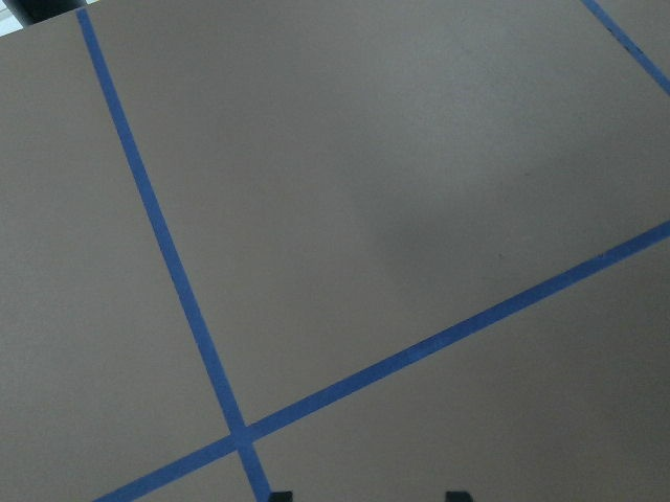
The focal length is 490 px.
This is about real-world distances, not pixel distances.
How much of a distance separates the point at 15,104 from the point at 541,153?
1.360 feet

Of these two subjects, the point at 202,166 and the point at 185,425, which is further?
the point at 202,166

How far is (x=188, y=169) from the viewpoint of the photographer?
0.364 meters

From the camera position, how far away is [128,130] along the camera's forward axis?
0.378 m

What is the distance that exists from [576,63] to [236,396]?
14.27 inches

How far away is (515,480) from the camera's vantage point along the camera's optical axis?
0.281 meters

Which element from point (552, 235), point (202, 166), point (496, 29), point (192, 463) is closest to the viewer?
point (192, 463)

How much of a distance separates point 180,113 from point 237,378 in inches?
8.35

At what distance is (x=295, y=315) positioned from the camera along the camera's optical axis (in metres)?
0.321

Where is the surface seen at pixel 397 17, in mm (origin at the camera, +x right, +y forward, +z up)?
(52, 414, 201)

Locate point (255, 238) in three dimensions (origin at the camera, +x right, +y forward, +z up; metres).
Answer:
(-0.056, 0.342, 0.011)

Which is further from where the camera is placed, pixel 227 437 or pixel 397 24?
pixel 397 24

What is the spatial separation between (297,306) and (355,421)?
81mm

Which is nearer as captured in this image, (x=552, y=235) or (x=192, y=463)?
(x=192, y=463)

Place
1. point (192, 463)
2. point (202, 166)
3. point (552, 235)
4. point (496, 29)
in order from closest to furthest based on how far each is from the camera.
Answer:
point (192, 463) → point (552, 235) → point (202, 166) → point (496, 29)

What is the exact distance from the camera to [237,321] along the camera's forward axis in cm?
32.1

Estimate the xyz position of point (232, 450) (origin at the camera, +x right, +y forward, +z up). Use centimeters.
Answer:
(-6.2, 29.2, -11.8)

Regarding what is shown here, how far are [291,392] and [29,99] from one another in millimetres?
318

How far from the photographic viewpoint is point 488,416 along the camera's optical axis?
293mm

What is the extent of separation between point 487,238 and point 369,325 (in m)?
0.102

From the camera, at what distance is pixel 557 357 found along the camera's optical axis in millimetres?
305

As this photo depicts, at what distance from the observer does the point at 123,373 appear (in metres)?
0.310

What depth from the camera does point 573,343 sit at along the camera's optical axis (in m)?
0.307
